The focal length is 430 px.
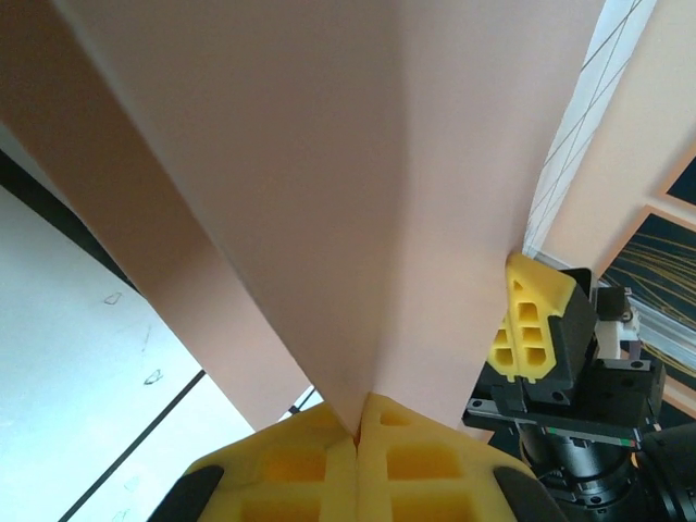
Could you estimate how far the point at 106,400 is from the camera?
10.7 cm

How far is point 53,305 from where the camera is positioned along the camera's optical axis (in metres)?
0.08

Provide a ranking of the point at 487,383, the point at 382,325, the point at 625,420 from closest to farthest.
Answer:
the point at 382,325 < the point at 625,420 < the point at 487,383

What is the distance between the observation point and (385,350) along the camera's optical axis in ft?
0.38

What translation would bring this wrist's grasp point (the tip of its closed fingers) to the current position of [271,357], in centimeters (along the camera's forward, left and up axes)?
(6.5, 2.9, 0.0)

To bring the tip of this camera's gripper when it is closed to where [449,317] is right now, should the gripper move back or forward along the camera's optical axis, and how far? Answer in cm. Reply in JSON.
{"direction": "forward", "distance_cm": 6.8}

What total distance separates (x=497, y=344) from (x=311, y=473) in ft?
0.61

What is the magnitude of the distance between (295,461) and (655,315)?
87.6 centimetres

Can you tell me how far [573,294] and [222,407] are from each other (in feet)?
0.57

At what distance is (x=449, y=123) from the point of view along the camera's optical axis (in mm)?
115

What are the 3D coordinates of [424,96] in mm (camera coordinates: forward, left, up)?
(100, -18, 39)

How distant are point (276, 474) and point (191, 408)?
0.08 metres

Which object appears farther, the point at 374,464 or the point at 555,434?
the point at 555,434

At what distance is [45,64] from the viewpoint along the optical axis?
0.06m

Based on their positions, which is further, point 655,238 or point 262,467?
point 655,238

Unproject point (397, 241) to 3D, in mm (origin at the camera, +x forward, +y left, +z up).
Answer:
(107, -13, 5)

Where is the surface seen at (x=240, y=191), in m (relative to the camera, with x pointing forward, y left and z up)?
(0.061, 0.015, 0.010)

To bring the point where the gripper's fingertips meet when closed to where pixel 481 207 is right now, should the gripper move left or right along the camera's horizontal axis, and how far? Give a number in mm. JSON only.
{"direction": "right", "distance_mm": 48}

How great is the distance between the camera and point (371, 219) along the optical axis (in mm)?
94

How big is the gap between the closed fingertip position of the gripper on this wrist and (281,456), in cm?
2.6

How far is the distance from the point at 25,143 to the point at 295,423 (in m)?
0.06

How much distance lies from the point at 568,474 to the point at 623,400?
0.07 m

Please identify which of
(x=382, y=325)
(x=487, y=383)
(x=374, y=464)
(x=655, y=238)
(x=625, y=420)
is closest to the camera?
(x=374, y=464)

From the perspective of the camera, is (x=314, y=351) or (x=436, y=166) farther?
(x=436, y=166)

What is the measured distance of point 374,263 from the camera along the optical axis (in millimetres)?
100

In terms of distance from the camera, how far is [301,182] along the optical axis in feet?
0.23

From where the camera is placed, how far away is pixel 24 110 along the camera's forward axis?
0.06m
